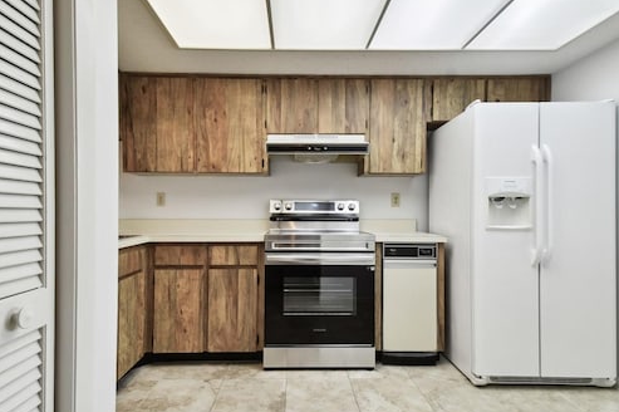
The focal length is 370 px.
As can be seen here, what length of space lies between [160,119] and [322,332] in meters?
2.09

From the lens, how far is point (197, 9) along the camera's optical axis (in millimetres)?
1906

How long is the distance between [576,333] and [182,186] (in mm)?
3080

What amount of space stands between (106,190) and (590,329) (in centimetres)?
276

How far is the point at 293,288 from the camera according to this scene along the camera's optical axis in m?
2.65

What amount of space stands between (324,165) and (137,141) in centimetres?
157

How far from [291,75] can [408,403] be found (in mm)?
2465

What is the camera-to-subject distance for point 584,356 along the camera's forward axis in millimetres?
2305

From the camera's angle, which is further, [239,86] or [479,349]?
[239,86]

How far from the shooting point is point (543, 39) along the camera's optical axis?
2328 millimetres

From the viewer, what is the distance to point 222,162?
2.98 m

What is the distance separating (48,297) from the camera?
0.85 meters

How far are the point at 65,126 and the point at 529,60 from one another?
116 inches

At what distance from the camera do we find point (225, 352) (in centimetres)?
267

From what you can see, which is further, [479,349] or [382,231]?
[382,231]

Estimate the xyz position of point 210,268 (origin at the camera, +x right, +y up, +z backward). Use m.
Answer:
(-0.74, -0.46, -2.69)

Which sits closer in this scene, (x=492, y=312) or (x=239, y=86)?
(x=492, y=312)

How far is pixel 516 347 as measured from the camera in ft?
7.62

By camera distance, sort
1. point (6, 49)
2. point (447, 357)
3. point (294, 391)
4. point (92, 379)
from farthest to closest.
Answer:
1. point (447, 357)
2. point (294, 391)
3. point (92, 379)
4. point (6, 49)

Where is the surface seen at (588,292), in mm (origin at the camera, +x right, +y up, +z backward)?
(1721, -534, -2312)

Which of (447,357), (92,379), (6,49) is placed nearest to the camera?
(6,49)

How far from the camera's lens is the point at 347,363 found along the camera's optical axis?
8.54ft

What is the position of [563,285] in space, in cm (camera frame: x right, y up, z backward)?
(158, -50, -232)
